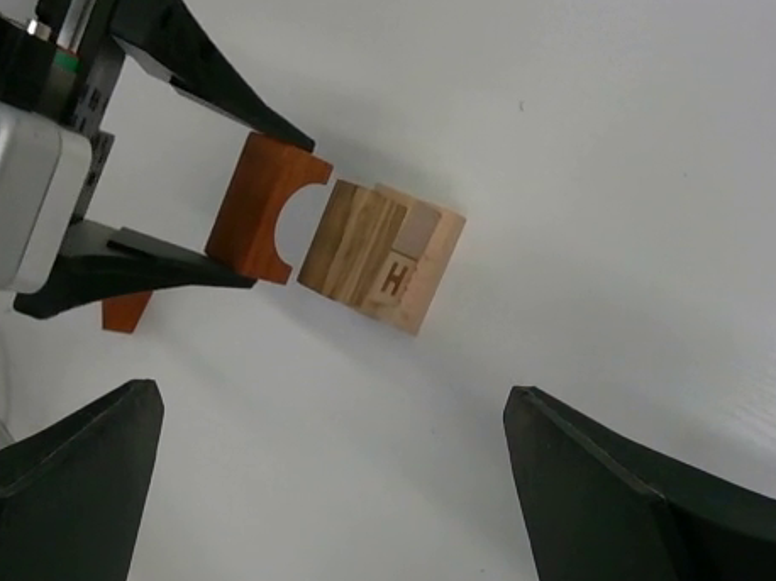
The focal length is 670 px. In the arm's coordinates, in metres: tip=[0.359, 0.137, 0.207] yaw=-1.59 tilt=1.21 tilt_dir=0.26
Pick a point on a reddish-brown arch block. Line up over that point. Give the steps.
Reddish-brown arch block: pixel (271, 170)
Spot straight below the gripper: (599, 446)
Offset right in the picture ≈ -0.085 m
Offset up in the picture ≈ 0.113 m
Picture right, in the arm's axes = (cos(yaw), sin(yaw)) = (cos(-1.59), sin(-1.59)) = (-0.019, -1.000)
Picture up, in the arm's axes = (-sin(yaw), cos(yaw)) = (1.000, -0.019)
Move = offset right × picture right + offset up × picture up = -0.085 × (-0.019, -1.000) + 0.113 × (1.000, -0.019) = (0.115, 0.083) m
Target = tip + move = (0.359, 0.137) + (0.115, 0.083) = (0.474, 0.220) m
Distance to move = √(0.115² + 0.083²) = 0.142 m
Lined up before moving (within 0.02 m)? 0.142 ≥ 0.02, so no
